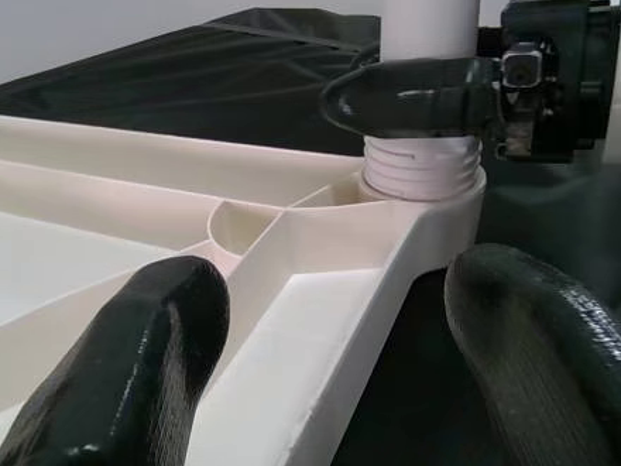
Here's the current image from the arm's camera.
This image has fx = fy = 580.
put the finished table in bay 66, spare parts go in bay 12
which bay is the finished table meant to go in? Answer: bay 66
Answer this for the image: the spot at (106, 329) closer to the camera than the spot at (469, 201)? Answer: yes
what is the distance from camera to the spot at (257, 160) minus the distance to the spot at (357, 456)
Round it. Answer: ~0.09 metres
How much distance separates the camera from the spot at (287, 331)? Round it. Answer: ~0.21 metres
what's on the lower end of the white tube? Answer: screw thread ridges
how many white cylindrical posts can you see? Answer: there's one white post.
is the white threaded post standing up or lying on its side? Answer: standing upright
